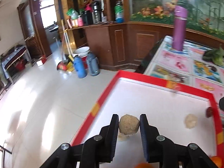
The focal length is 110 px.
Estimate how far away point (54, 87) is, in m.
1.479
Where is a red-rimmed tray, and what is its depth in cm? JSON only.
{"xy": [166, 82], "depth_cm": 25.5}
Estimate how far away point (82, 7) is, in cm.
140.6
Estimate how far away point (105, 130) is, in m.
0.093
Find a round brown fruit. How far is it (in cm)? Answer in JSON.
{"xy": [128, 126], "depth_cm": 10.9}
